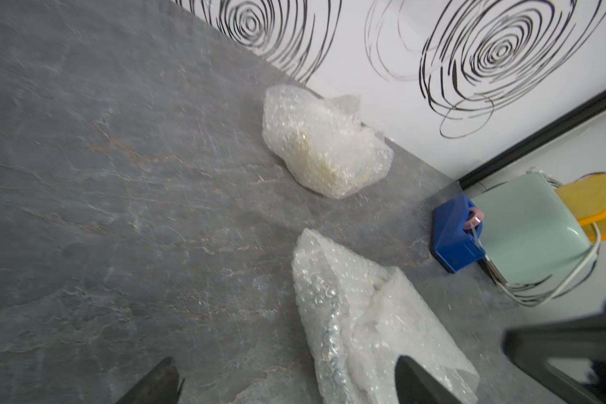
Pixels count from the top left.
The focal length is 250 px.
Would the gripper still be short of the bubble wrap at pixel [370, 321] after advancing 0.1 m in the direction it points?
=> no
Please say if the bubble wrap at pixel [370, 321] is on the left or right of the tool.
=> right
